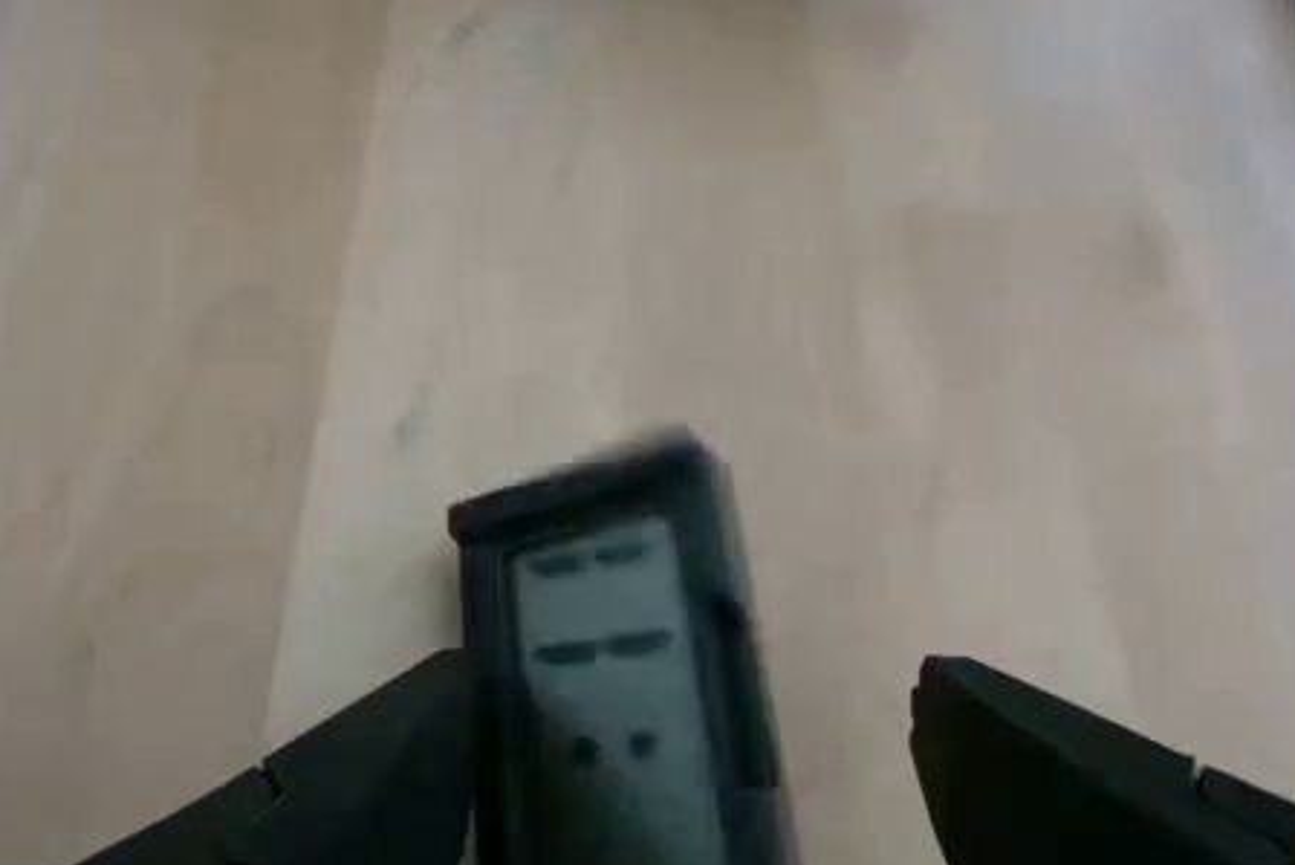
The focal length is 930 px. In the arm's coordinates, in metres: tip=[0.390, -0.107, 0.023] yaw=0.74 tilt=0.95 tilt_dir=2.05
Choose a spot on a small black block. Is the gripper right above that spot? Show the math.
Small black block: at (625, 721)
Going straight down, the gripper lands at: (691, 684)
Offset right in the image ≈ -0.006 m
Offset up in the image ≈ -0.004 m
Image right, in the arm's axes = (cos(yaw), sin(yaw)) = (cos(0.74), sin(0.74)) = (0.738, 0.674)
Image up, in the arm's axes = (-sin(yaw), cos(yaw)) = (-0.674, 0.738)
Move = offset right × image right + offset up × image up = -0.006 × (0.738, 0.674) + (-0.004) × (-0.674, 0.738) = (-0.002, -0.007) m
Goal = tip + move = (0.390, -0.107) + (-0.002, -0.007) = (0.388, -0.114) m
Distance to move = √((-0.002)² + (-0.007)²) = 0.007 m
Lined up (within 0.02 m)? 0.007 < 0.02, so yes
